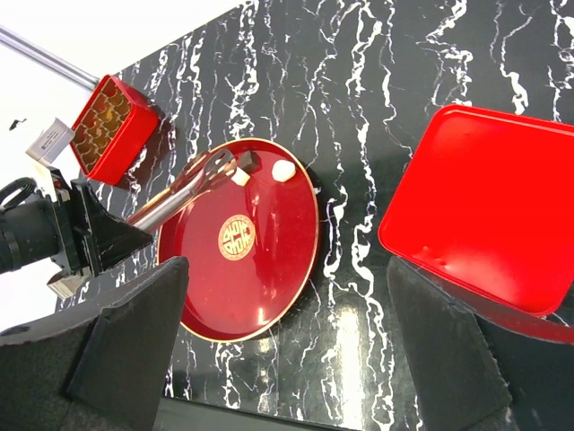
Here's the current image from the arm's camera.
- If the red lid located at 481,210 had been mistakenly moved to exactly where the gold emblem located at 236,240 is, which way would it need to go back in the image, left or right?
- Right
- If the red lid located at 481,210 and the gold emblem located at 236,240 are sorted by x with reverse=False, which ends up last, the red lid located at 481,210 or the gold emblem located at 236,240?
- The red lid
